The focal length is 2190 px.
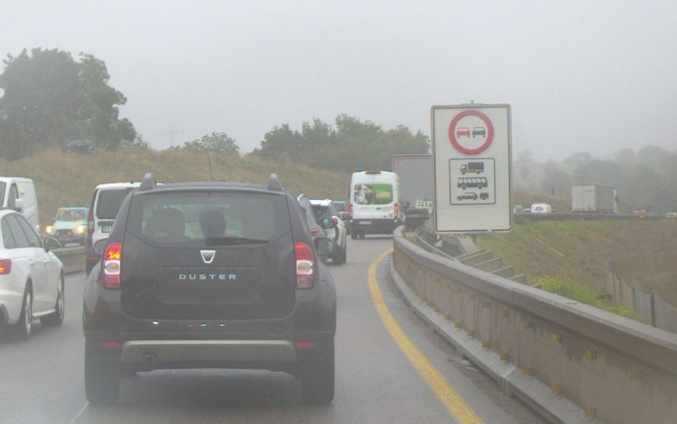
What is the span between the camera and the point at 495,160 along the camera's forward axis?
3446 centimetres

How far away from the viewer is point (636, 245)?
3416 cm

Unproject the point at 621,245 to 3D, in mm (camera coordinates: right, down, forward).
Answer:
(4410, 521, 34217)

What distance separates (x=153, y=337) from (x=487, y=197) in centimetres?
1990

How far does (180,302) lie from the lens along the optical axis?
14.9 m

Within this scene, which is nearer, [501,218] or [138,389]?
[138,389]

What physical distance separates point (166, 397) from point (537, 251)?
2002 cm

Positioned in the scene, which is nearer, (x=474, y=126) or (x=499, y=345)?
(x=499, y=345)

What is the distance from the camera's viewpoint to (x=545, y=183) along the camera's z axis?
34373 mm

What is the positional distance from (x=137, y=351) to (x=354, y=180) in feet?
64.8

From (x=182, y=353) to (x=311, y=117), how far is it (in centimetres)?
1976

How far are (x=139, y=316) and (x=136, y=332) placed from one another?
0.36 ft

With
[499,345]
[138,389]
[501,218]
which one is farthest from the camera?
[501,218]

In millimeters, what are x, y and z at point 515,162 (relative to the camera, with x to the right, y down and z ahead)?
(2767, -767, 34427)

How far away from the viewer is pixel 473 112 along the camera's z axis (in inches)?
1356

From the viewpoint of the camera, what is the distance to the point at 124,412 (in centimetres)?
1485

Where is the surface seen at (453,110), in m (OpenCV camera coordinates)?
(1.81, -1.57, 34.50)

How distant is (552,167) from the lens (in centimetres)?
3439

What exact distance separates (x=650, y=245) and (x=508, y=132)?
281 cm

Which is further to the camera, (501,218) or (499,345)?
(501,218)

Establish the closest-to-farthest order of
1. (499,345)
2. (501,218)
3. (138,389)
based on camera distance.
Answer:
(138,389) < (499,345) < (501,218)

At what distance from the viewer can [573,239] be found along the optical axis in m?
34.3

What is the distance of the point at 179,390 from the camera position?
14.9 meters
